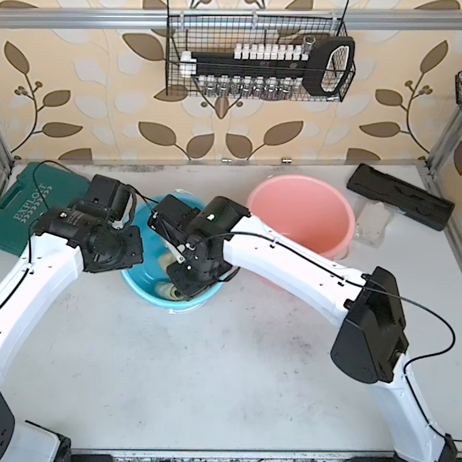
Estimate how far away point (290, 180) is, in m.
0.946
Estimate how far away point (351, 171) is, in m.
1.195
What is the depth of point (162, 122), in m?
1.158
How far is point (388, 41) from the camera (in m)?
0.985
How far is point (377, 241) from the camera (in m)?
1.046
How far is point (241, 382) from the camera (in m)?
0.861
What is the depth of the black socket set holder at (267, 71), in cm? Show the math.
Actual span ≈ 10.7 cm
Endpoints: (267, 44), (267, 98)
Span in pixels = 98 - 44 = 54 px
Focal length ≈ 450 px
Depth = focal length × actual span / span in pixels = 450 × 10.7 / 54 = 89.2 cm
